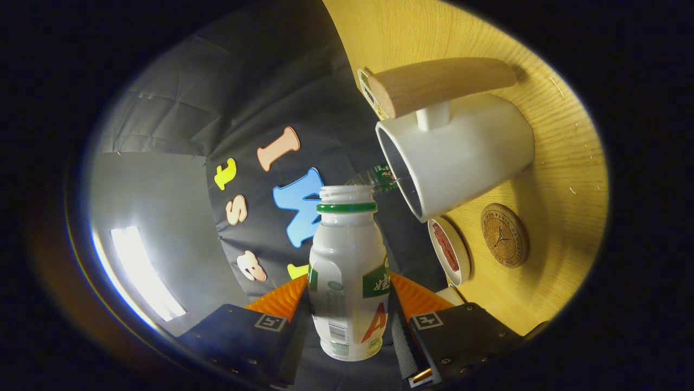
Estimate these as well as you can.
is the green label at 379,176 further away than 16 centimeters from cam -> Yes
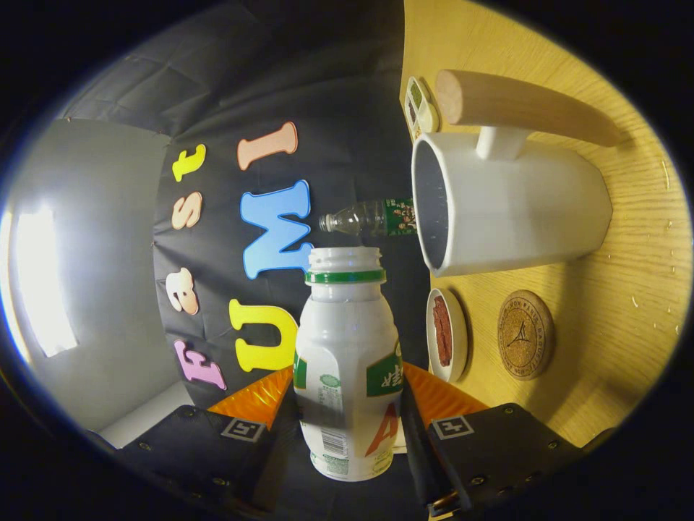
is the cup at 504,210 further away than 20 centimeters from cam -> No
